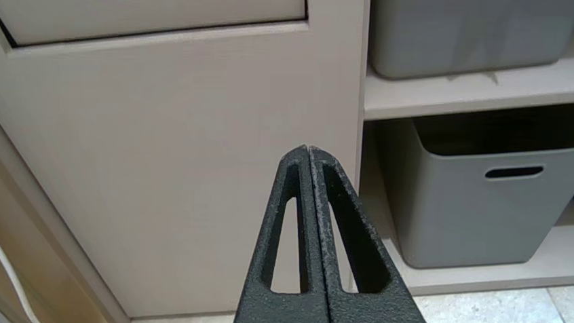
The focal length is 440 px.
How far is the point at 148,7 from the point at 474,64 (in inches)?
15.01

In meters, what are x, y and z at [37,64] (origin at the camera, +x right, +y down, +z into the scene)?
(-0.250, -0.098, 0.440)

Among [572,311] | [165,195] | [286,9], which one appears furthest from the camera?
[572,311]

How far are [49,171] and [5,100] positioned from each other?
0.11 m

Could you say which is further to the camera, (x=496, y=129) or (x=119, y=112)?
(x=496, y=129)

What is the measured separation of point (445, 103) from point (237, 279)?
430mm

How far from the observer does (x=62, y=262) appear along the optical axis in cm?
62.0

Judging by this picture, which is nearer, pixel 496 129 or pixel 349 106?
pixel 349 106

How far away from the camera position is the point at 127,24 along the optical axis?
0.44 metres

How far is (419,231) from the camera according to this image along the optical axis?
74.5cm

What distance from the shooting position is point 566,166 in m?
0.64

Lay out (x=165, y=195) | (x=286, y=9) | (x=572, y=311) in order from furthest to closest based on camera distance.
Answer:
(x=572, y=311) > (x=165, y=195) > (x=286, y=9)

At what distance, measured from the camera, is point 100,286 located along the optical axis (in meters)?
0.72

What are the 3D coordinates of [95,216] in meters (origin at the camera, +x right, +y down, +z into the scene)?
(-0.268, 0.076, 0.609)

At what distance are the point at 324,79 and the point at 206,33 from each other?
130mm

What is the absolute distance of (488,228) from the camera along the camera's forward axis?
73.3 centimetres

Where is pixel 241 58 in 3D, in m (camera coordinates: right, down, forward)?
(-0.047, -0.104, 0.452)

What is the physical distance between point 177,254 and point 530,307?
62.9cm

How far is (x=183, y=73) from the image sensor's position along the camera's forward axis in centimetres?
45.9

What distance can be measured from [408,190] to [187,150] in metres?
0.38

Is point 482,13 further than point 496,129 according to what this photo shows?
No

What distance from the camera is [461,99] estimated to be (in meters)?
0.54

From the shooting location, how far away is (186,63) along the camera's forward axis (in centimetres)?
45.1
